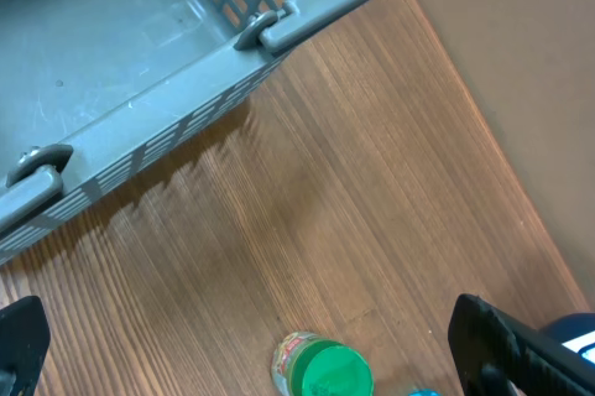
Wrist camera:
Determine the left-right offset of the green lid from the fingertips.
A: right 7.3 cm
B: left 7.3 cm

A: right 7.3 cm

The grey plastic basket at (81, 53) — how much sideways and how much up or down to line up?
A: right 16.7 cm; up 0.8 cm
B: left 16.7 cm; up 0.8 cm

B: left 16.7 cm; up 0.8 cm

Which way, up or down in the wrist camera picture, should the jaws move so they point straight at the green lid?
A: down
B: up

A: down

